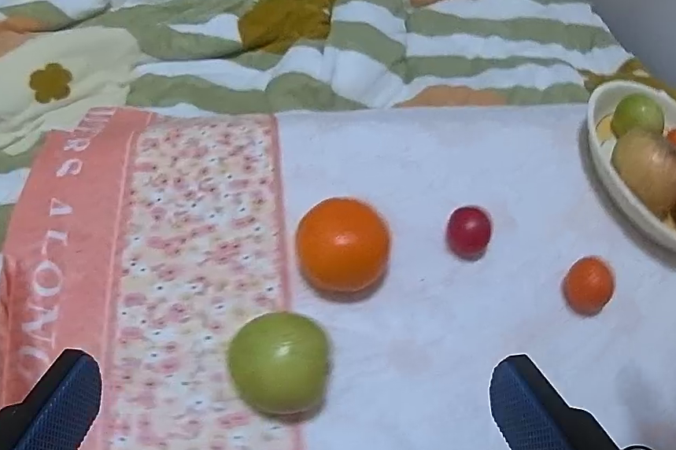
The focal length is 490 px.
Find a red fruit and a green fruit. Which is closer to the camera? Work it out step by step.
Red fruit: pixel (469, 230), depth ≈ 30.4 cm
Green fruit: pixel (277, 358), depth ≈ 23.0 cm
Compare the depths: 23.0 < 30.4
Answer: green fruit
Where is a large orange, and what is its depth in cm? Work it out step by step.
Location: (342, 237)
Edge pixels: (342, 197), (342, 293)
Size in pixels = 293 − 197 = 96 px
Real size ≈ 5.6 cm
Depth = focal length × real size ÷ size in pixels = 490 × 5.6 ÷ 96 = 28.6 cm
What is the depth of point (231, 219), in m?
0.328
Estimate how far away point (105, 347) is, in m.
0.273
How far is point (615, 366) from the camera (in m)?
0.273
